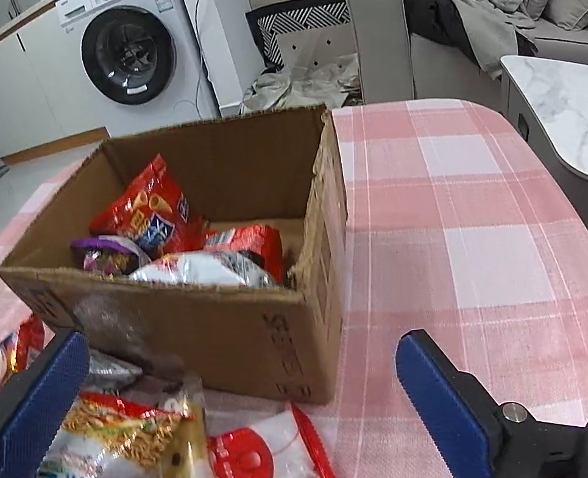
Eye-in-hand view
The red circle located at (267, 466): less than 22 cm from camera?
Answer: yep
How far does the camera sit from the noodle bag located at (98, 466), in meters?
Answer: approximately 0.116 m
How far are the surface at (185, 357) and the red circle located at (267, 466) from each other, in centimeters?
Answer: approximately 6.8 cm
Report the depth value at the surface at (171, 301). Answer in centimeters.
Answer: approximately 13.9 cm
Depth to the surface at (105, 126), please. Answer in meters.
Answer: approximately 1.847 m
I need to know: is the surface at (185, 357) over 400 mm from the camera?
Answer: nope
